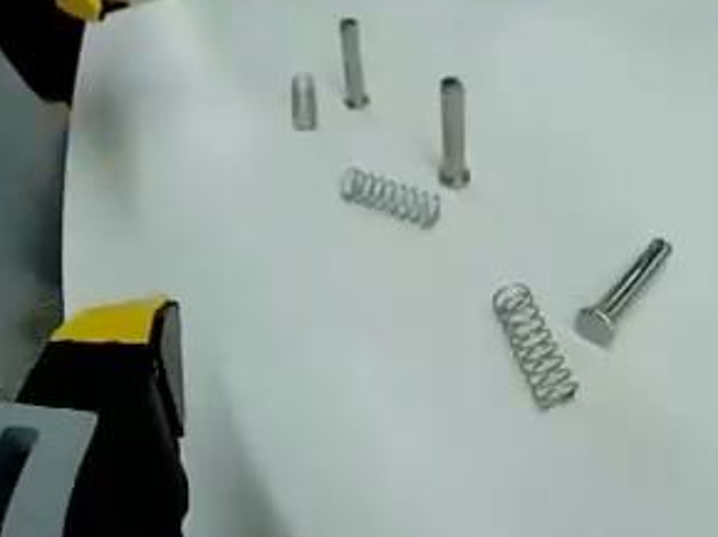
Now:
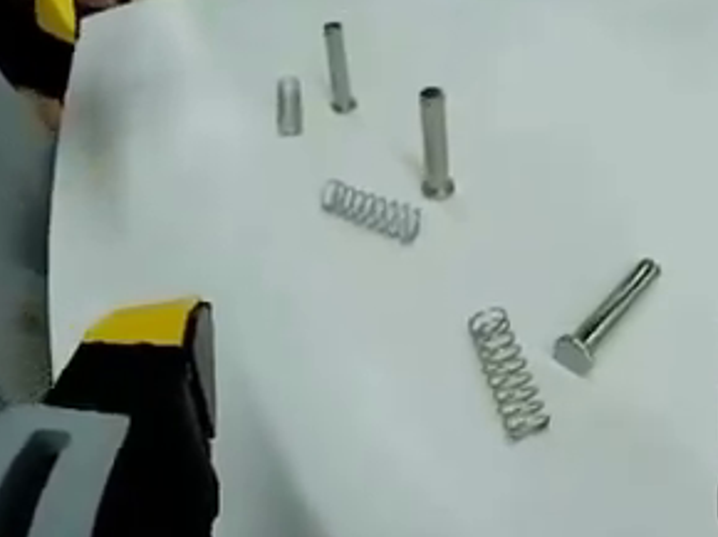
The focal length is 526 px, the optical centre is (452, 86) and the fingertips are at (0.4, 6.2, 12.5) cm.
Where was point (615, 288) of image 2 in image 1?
[633, 265]
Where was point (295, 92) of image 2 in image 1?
[309, 88]
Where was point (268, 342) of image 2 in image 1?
[289, 325]
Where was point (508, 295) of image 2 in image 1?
[527, 273]
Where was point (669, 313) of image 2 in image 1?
[682, 288]
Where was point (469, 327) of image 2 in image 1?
[493, 304]
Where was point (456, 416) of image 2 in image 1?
[476, 394]
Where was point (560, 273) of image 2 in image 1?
[576, 253]
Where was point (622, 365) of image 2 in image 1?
[640, 337]
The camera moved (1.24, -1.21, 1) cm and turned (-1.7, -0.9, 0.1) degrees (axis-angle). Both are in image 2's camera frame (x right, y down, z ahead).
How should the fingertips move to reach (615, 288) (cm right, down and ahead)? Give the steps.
In image 1: (633, 265)
Lens distortion: large, but it mostly cancels out here
With the camera's turn undone = (633, 265) rotated by (1.7, 0.9, -0.1) degrees = (641, 248)
Disparity in y = 248 - 288 = -40 px
Pixels from centre = 248 - 86 = 162 px
Depth = (focal length * move down - pixels from centre * move ahead) / disparity = (526 * (-1.21) - 162 * 1) / (-40) = (-636.46 - 162) / (-40) = -798.46 / (-40) = 20.0 cm
Right of the camera: about 6.7 cm
Down from the camera: about 8.4 cm
Offset = (right, down, depth) - fingertips = (6.7, 8.4, 20.0) - (0.4, 6.2, 12.5) = (6.3, 2.2, 7.5) cm
If I closed now, would that point be between the fingertips? no
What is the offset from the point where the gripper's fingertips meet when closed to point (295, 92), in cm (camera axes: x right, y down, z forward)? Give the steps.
In image 1: (309, 88)
Lens distortion: small
With the camera's turn undone = (309, 88) rotated by (1.7, 0.9, -0.1) degrees = (318, 73)
Disparity in x = 318 - 295 = 23 px
Pixels from centre = 318 - 452 = -134 px
Depth = (focal length * move right - pixels from centre * move ahead) / disparity = (526 * 1.24 - (-134) * 1) / 23 = (652.24 - (-134)) / 23 = 786.24 / 23 = 34.2 cm
Right of the camera: about -10.5 cm
Down from the camera: about 0.4 cm
Offset = (right, down, depth) - fingertips = (-10.5, 0.4, 34.2) - (0.4, 6.2, 12.5) = (-10.9, -5.8, 21.7) cm
If I closed now, would that point be between the fingertips? no
